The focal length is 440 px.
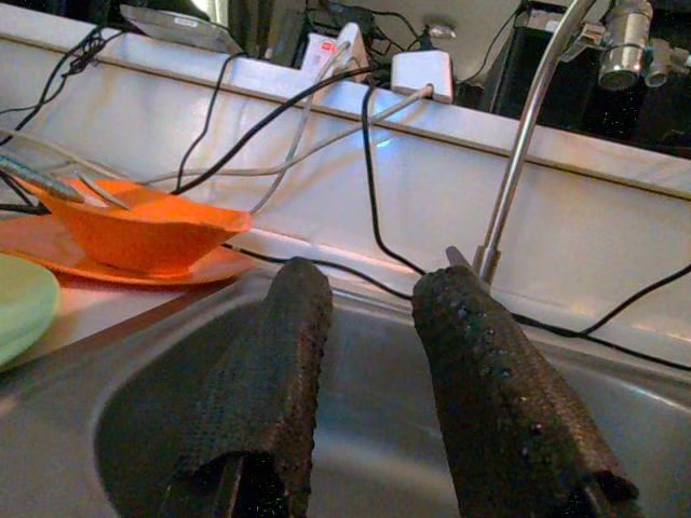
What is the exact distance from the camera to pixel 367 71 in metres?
0.515

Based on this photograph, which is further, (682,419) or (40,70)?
(40,70)

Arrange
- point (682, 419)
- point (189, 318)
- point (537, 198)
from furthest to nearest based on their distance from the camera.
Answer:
point (537, 198), point (682, 419), point (189, 318)

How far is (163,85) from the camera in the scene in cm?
54.9

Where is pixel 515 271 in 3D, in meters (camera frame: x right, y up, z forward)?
(0.212, -0.025, 0.535)

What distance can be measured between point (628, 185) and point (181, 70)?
55.3 cm

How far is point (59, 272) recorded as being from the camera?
327mm

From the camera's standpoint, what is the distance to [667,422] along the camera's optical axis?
1.326ft

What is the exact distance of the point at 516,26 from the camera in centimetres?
59.5

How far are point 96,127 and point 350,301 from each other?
40.9cm

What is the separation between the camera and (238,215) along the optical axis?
1.489ft

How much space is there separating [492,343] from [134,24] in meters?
0.578

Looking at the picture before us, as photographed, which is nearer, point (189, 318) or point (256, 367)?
point (256, 367)

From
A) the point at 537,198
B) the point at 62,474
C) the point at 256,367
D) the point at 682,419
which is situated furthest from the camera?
the point at 537,198

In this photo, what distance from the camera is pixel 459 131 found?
504 millimetres

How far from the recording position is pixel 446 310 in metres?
0.084

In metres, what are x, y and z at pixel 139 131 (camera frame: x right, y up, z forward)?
(-0.265, 0.156, 0.559)

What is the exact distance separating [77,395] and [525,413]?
0.656 feet

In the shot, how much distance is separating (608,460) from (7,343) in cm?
23.6

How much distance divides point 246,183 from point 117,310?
0.922ft

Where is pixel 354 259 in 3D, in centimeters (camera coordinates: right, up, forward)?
(1.3, -1.0, 54.2)

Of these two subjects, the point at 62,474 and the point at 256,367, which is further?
the point at 62,474

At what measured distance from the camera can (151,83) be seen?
551 millimetres
